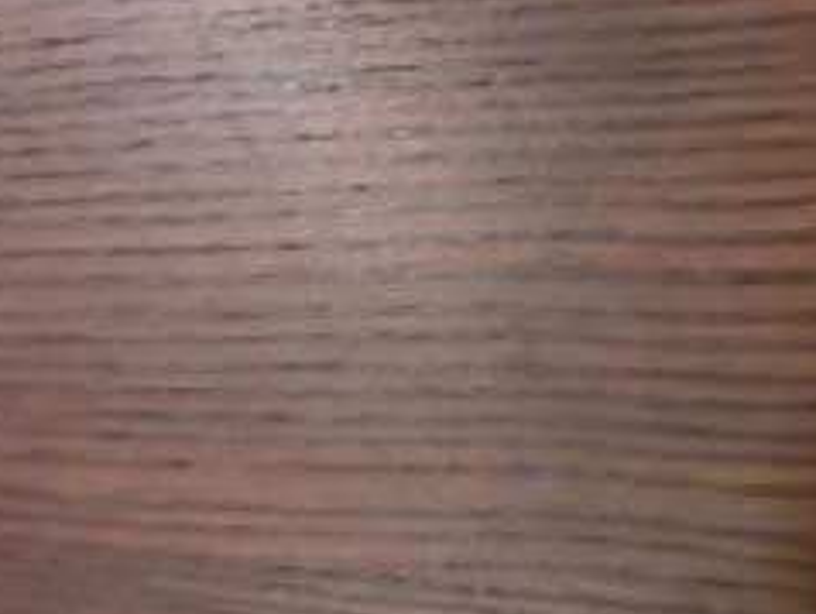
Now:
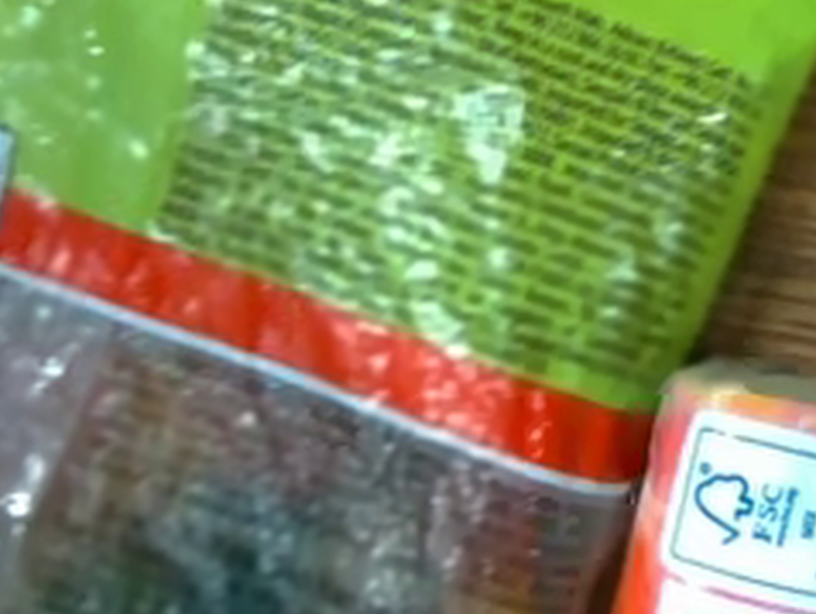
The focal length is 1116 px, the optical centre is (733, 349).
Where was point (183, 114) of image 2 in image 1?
out of view
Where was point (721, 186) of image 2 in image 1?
out of view
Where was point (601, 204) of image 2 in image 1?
out of view
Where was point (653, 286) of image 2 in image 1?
out of view
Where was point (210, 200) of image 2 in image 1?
out of view
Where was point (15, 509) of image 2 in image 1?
out of view
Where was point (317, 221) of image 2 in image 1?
out of view
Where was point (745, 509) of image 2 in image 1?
out of view
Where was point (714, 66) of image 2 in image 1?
out of view
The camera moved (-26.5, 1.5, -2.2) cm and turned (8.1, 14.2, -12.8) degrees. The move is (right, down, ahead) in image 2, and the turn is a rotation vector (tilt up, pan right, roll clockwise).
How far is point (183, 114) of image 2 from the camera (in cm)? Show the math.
Match in image 1: out of view, so can't triangulate
Estimated depth ≈ 12.1 cm
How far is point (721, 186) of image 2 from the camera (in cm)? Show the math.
Match in image 1: out of view, so can't triangulate
Estimated depth ≈ 12.5 cm
